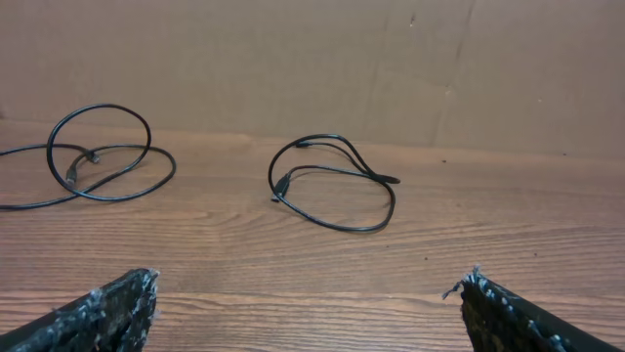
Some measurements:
How much distance separates the camera from the spot at (314, 236)? In inches, please.
around 14.7 in
the spot at (112, 72) further than 10 in from cam
Yes or no?
yes
whats closer to the camera the spot at (226, 163) or the spot at (188, 111)
the spot at (226, 163)
